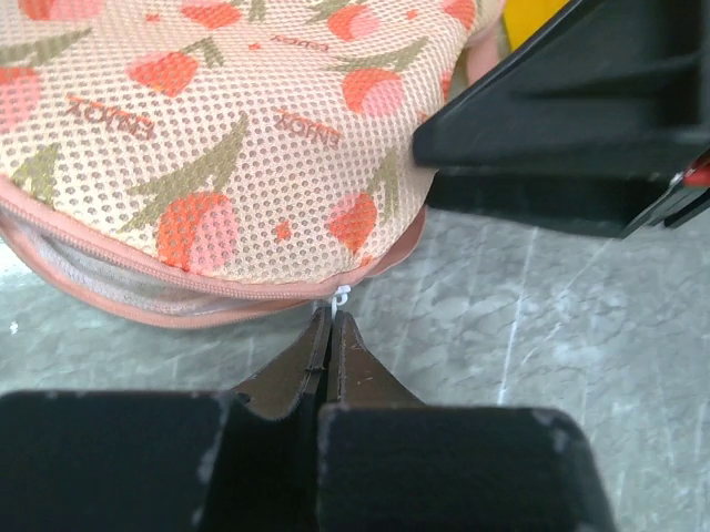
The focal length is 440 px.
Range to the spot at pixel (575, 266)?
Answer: Looking through the camera, the spot at pixel (575, 266) is about 0.309 meters away.
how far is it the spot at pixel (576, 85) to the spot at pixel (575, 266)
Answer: Straight-line distance, the spot at pixel (576, 85) to the spot at pixel (575, 266): 0.214 meters.
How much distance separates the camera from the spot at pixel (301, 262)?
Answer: The camera sees the spot at pixel (301, 262) at a depth of 0.141 meters.
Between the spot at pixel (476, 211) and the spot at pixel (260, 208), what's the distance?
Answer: The actual distance between the spot at pixel (476, 211) and the spot at pixel (260, 208) is close to 0.091 meters.
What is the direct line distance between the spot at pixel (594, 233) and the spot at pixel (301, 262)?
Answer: Taking depth into account, the spot at pixel (594, 233) and the spot at pixel (301, 262) are 0.122 meters apart.
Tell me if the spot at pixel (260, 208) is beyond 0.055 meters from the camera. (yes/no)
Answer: yes
